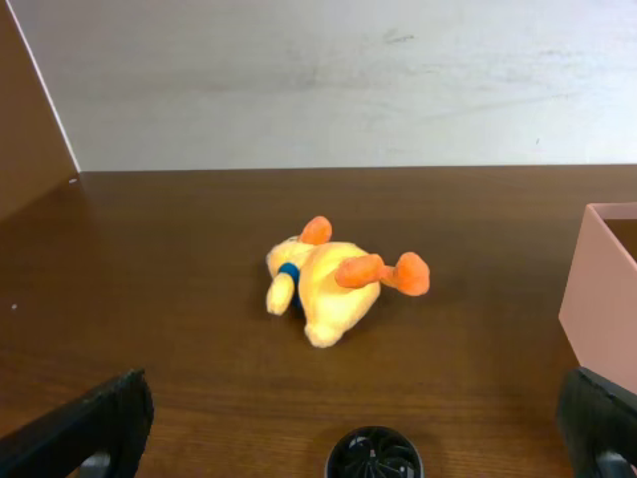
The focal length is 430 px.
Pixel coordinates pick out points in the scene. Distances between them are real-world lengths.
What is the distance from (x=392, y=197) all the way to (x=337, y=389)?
11.54 inches

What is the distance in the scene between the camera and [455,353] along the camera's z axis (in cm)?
31.0

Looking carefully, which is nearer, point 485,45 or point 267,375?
point 267,375

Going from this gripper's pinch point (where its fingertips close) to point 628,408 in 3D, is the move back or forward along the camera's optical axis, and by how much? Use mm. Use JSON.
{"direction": "back", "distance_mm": 27}

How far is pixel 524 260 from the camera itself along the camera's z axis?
39.2 centimetres

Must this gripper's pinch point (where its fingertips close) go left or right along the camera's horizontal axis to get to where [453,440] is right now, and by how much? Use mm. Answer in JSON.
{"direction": "right", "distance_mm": 74}

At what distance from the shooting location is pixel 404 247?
1.432 ft

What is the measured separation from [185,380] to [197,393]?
18mm

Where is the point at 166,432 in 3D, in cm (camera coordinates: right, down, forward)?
(-9.8, 12.6, 28.9)

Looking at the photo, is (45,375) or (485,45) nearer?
(45,375)

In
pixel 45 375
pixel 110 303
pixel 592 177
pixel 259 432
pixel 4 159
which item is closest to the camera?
pixel 259 432

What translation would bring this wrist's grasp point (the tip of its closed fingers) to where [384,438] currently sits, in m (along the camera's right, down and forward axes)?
(0.029, 0.076, 0.139)

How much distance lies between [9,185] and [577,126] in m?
0.76

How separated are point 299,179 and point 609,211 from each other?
0.41 m

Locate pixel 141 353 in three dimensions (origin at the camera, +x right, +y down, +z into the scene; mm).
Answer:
(-139, 91, 354)

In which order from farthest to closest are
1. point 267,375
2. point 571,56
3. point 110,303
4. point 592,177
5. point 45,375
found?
point 592,177 → point 571,56 → point 110,303 → point 45,375 → point 267,375

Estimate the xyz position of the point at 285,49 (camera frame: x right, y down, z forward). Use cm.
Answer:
(-4.0, -24.3, 55.8)

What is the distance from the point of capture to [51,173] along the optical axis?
2.220ft

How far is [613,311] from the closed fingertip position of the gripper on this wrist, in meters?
0.22

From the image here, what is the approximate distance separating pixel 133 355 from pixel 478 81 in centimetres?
48.4

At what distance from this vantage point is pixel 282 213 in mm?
530

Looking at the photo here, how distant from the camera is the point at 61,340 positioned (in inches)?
15.00

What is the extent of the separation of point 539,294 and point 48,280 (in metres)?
0.48

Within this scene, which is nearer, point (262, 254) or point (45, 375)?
point (45, 375)

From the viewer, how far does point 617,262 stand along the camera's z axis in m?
0.23

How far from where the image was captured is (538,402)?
0.870 feet

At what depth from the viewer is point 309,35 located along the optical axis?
1.780 ft
